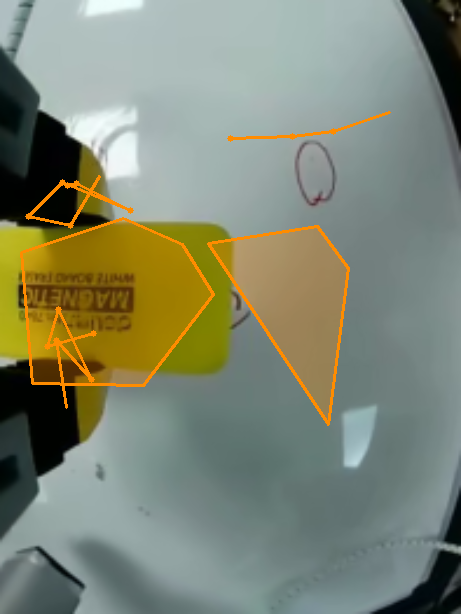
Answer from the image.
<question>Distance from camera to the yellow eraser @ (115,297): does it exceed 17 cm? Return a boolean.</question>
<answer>false</answer>
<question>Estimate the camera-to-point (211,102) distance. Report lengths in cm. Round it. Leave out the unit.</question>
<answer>19</answer>
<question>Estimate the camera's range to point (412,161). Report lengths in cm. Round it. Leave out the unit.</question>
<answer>21</answer>
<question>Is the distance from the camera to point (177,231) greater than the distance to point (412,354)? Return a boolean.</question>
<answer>false</answer>
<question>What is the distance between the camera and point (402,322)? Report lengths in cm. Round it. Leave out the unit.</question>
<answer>21</answer>
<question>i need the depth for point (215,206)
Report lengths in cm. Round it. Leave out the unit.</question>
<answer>19</answer>
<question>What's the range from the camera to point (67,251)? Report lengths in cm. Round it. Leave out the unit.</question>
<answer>9</answer>
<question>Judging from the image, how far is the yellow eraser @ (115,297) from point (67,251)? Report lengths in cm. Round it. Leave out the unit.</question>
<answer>2</answer>
